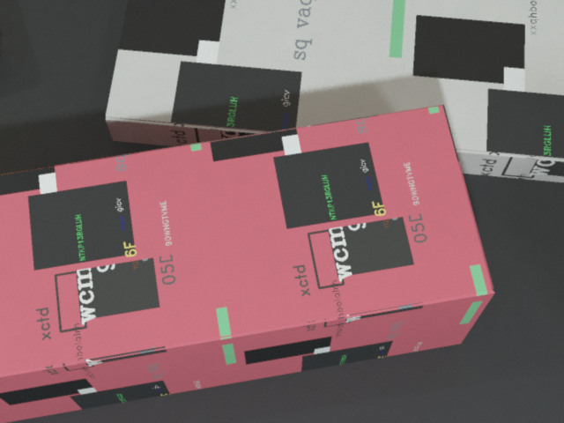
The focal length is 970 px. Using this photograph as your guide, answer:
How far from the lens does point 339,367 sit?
0.390 meters

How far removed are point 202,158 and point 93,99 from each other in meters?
0.109

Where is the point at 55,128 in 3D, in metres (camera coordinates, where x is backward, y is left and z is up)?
(-0.430, 0.100, 0.037)

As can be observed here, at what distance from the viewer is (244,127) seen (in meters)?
0.407

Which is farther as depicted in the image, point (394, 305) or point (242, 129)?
point (242, 129)

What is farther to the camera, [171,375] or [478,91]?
[478,91]

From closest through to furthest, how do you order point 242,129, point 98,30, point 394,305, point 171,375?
point 394,305
point 171,375
point 242,129
point 98,30

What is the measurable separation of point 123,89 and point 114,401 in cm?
13.1

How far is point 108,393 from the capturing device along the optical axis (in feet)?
1.200

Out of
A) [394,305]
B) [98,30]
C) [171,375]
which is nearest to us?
[394,305]

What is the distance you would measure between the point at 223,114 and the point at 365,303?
12.1 cm

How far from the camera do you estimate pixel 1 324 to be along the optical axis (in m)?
0.324

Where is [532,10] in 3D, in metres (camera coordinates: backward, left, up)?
(-0.429, -0.111, 0.089)

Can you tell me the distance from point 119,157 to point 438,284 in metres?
0.121

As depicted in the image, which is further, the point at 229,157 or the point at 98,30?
the point at 98,30

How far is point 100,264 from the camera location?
33.2 cm

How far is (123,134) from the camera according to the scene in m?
0.421

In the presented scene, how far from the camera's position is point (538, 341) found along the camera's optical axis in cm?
39.4

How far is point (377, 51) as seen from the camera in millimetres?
421

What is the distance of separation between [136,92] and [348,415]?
160 millimetres

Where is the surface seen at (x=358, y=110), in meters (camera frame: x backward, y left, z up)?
(-0.410, -0.032, 0.043)

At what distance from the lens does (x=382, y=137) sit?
1.151ft

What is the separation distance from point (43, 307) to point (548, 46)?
24.1 centimetres
